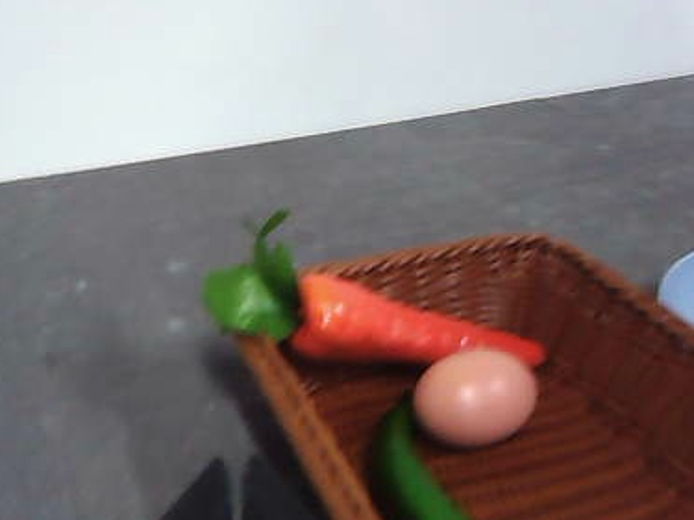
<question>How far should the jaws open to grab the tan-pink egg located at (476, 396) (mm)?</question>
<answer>55mm</answer>
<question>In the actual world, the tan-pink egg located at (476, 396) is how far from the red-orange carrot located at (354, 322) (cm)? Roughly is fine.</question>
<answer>6cm</answer>
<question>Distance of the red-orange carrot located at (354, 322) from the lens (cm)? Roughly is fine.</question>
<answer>40cm</answer>
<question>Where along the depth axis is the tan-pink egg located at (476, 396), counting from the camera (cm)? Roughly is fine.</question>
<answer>38cm</answer>
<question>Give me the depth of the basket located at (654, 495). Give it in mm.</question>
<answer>368mm</answer>
